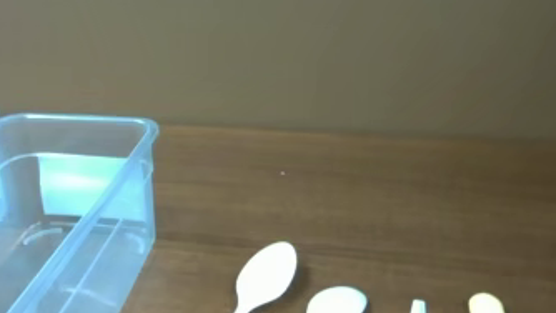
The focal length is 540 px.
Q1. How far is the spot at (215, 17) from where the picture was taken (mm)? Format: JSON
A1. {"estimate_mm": 590}

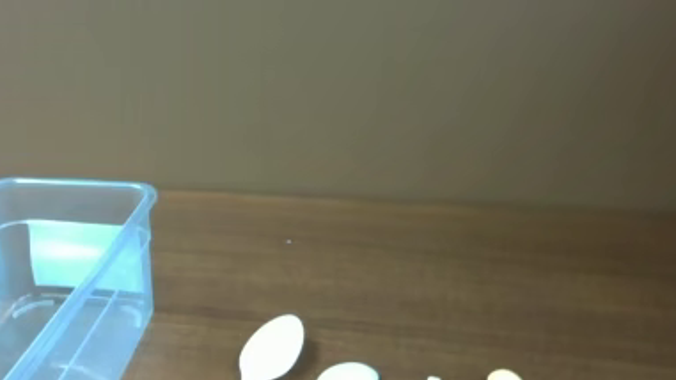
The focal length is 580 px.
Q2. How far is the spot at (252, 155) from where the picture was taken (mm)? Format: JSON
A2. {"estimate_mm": 626}

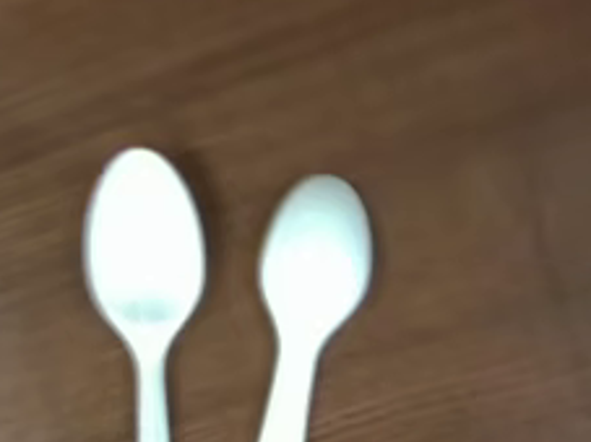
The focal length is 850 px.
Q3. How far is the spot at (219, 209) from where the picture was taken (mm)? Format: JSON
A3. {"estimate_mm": 285}

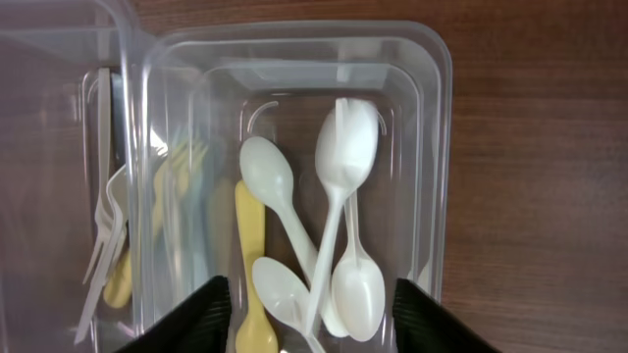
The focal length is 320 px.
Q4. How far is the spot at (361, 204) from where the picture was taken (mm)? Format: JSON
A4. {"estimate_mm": 231}

